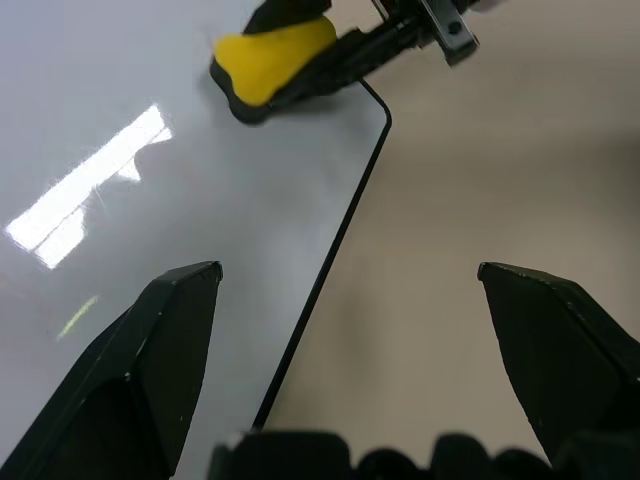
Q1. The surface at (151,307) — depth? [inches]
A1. Approximately 2.7 inches.

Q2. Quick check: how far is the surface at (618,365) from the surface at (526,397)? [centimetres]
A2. Approximately 2.8 centimetres.

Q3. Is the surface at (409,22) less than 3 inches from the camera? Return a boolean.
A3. False

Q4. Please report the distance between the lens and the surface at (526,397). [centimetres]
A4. Approximately 8.3 centimetres.

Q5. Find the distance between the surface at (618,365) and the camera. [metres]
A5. Approximately 0.059 metres.

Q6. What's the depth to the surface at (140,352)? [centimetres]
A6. Approximately 6.1 centimetres.

